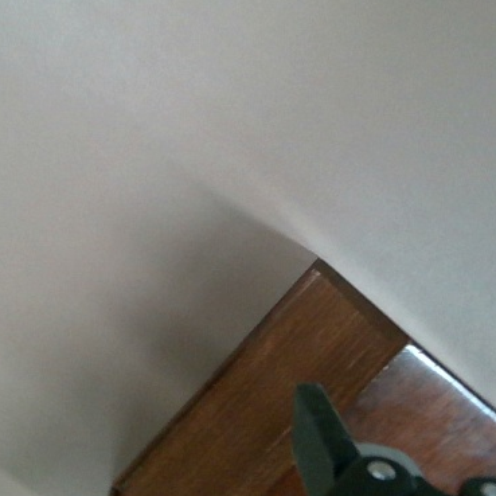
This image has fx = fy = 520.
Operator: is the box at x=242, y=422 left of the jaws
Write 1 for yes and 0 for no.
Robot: 0
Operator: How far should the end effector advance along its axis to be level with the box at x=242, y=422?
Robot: ~271mm
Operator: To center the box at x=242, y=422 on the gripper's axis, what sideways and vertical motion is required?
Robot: right by 70mm, down by 142mm
